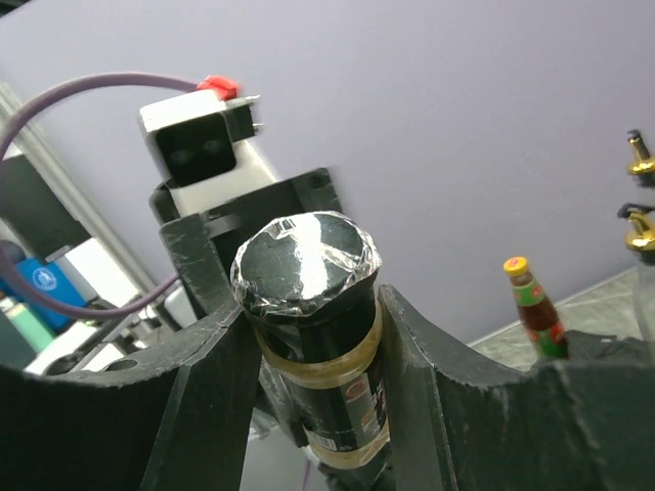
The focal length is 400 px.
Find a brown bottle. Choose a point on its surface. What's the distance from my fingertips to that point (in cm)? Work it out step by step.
Where the fingertips would meet: at (320, 293), depth ≈ 14.9 cm
Brown bottle: at (537, 312), depth ≈ 57.8 cm
Forward = object depth - fingertip depth = 57.8 - 14.9 = 42.9 cm
Right of the fingertips ≈ 29.8 cm
Down from the fingertips ≈ 8.1 cm
Distance = √(forward² + right² + down²) = √(42.9² + 29.8² + 8.1²) = 52.9 cm
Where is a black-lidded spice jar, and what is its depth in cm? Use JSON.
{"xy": [303, 275], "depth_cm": 10.4}
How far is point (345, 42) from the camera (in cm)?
62.2
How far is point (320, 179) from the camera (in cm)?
22.6
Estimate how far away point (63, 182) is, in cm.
67.0
